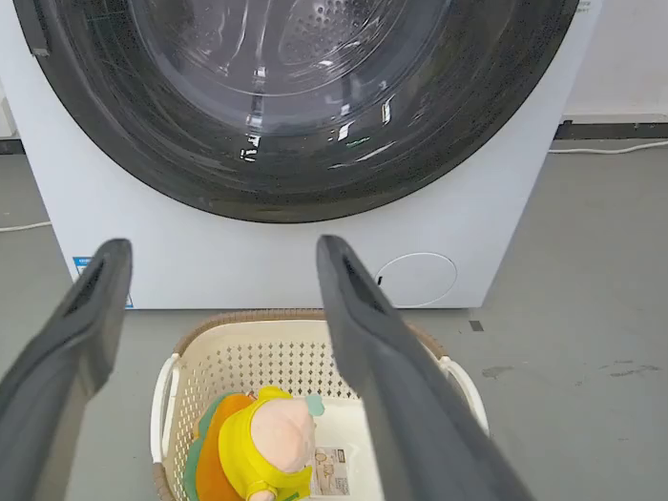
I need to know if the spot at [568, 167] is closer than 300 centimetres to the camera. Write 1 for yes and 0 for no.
1
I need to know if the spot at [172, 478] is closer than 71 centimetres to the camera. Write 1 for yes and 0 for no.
1
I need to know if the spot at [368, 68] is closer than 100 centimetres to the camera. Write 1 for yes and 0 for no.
1
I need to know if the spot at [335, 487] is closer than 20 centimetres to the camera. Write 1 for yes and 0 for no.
0
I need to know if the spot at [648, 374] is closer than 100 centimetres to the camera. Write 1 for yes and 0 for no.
1
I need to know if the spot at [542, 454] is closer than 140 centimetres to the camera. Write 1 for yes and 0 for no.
1
